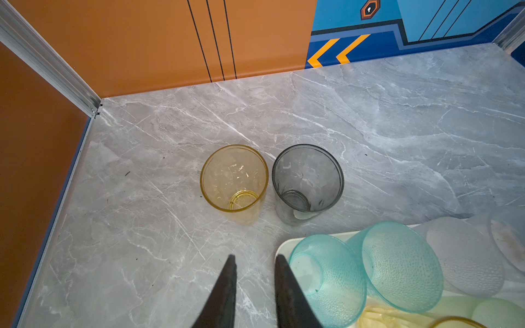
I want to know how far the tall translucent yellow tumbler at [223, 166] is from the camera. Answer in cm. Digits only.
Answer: 25.8
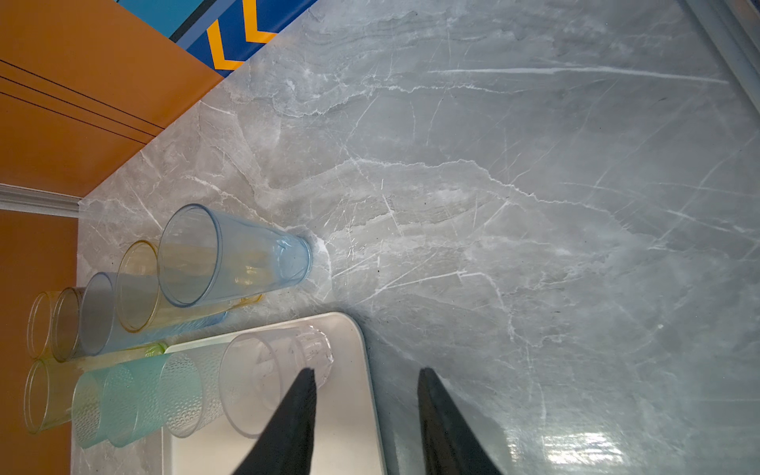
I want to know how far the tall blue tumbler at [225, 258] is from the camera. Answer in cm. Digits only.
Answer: 21.8
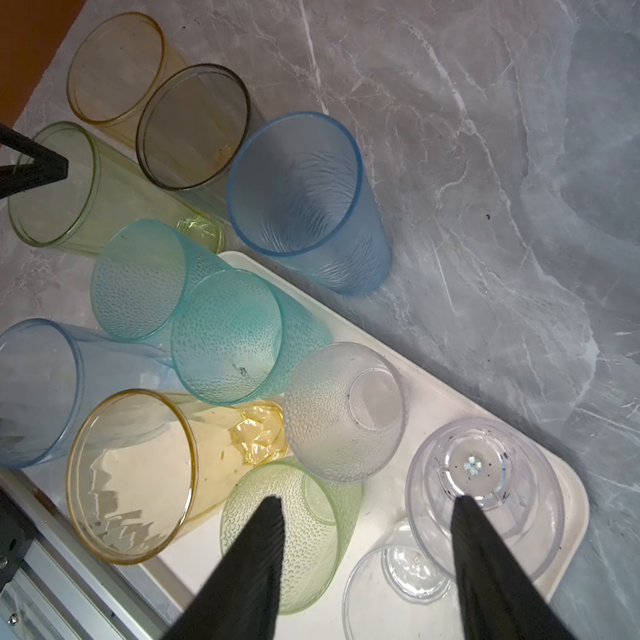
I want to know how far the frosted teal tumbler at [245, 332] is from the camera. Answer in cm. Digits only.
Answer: 21.8
